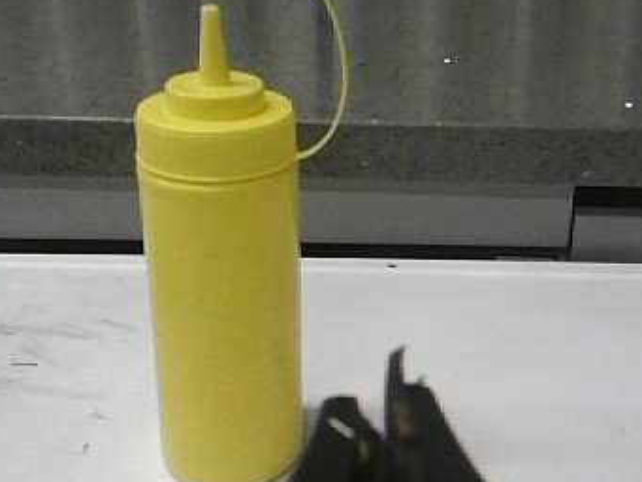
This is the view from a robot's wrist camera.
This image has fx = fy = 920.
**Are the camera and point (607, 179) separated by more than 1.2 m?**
No

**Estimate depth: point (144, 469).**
Close to 41.9 cm.

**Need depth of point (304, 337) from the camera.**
52.2 cm, roughly.

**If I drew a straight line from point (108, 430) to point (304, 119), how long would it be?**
22.7 cm

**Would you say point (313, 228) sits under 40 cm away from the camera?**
No

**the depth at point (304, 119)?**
Roughly 57.5 cm from the viewpoint.

